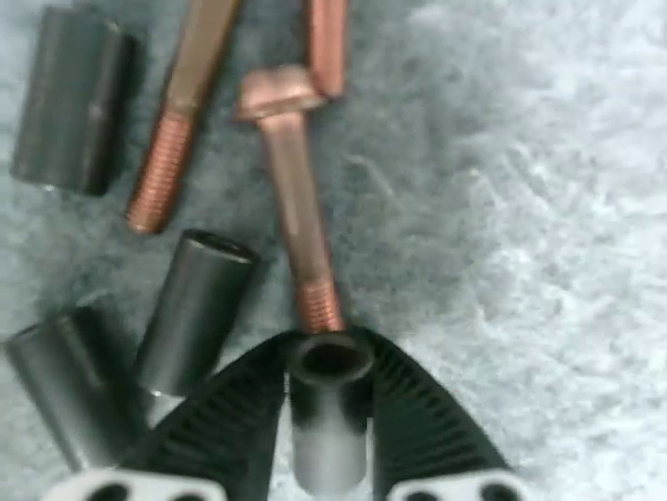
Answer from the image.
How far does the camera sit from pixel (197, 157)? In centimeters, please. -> About 10.1 cm.
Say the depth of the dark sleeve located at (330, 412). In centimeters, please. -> Around 9.7 cm.
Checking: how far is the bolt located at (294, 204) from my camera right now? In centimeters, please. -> Maybe 10.0 cm.
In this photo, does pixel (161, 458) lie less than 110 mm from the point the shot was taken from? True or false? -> True.
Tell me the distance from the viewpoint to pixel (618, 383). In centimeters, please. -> It's 11.8 cm away.
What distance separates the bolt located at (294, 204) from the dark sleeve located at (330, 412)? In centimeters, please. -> I'd say 4.4 cm.
